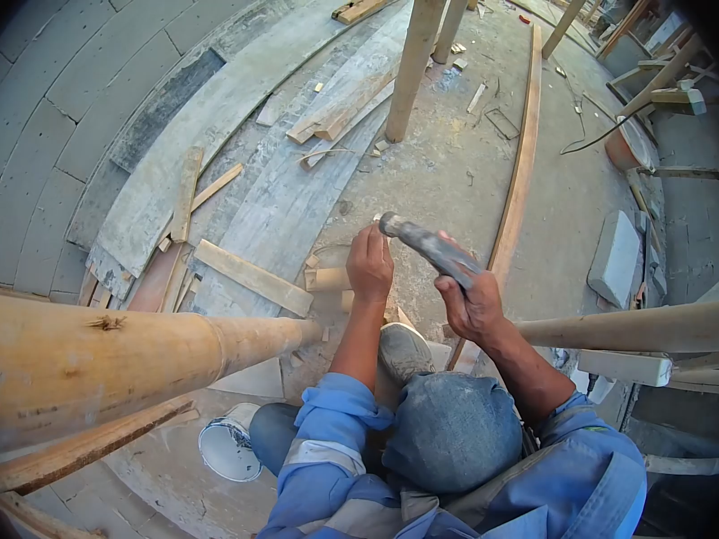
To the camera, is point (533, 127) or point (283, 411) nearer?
point (283, 411)

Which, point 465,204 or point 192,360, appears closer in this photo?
point 192,360

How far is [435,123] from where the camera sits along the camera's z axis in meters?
0.865

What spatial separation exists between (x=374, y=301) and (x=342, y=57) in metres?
0.966

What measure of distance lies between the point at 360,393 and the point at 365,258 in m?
0.213

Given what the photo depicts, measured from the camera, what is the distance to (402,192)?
2.688ft

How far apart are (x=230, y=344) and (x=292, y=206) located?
602mm

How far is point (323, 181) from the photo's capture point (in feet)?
2.564

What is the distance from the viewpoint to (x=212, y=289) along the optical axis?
69.4 cm

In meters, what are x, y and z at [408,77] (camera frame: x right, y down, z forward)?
(0.119, -0.453, 0.527)

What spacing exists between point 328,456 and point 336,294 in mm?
482

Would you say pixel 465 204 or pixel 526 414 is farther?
pixel 465 204

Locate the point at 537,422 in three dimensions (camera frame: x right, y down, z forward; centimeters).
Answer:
(28.6, 24.0, 32.0)

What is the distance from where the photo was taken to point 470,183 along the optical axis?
2.746ft

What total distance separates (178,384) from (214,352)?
50 mm

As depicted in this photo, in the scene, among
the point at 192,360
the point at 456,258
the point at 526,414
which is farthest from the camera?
the point at 526,414

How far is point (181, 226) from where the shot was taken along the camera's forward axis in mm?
697

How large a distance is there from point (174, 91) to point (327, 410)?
3.606 feet

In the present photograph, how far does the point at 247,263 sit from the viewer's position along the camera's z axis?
0.706 metres

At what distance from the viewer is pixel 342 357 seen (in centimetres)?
42.5

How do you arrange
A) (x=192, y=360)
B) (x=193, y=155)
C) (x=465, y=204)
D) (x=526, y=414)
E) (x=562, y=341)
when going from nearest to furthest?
(x=192, y=360), (x=526, y=414), (x=562, y=341), (x=193, y=155), (x=465, y=204)

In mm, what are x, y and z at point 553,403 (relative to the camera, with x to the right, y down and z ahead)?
(284, 192, 290)

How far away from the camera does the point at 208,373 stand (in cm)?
17.2
